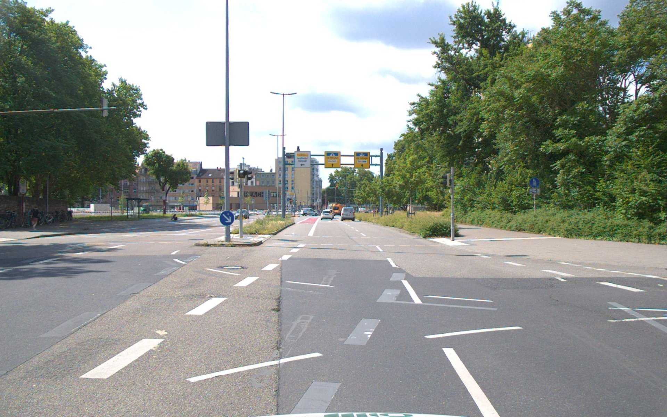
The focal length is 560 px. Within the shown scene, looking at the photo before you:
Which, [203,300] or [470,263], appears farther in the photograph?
[470,263]

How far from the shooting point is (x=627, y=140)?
87.3ft

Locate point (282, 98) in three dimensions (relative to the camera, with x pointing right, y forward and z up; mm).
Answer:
(-5545, 55554, 10092)

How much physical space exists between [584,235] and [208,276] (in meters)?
19.9

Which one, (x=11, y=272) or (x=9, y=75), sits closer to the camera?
(x=11, y=272)

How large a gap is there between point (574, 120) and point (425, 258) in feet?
51.9

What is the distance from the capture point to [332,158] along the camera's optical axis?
61264 millimetres

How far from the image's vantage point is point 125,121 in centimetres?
5412

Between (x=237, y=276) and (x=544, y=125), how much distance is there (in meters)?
26.6

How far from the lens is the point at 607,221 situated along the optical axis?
25036 mm

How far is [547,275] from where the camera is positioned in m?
13.0

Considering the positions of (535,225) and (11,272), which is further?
(535,225)

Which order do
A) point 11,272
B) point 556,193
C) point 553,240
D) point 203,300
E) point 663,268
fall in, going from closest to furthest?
point 203,300 < point 11,272 < point 663,268 < point 553,240 < point 556,193

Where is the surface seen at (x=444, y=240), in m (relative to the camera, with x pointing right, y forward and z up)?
(4.95, 26.21, -1.60)

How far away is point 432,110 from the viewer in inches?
1921

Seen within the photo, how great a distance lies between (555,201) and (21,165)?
35.9 m

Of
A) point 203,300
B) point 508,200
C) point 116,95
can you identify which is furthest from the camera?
point 116,95

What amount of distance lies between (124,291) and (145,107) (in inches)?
1965

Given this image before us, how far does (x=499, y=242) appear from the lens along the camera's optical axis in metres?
24.6

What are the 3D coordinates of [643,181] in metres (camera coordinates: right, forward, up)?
(13.28, 24.49, 0.98)

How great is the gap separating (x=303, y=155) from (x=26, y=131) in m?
27.8

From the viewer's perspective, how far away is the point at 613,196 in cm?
2702

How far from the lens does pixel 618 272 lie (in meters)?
13.7
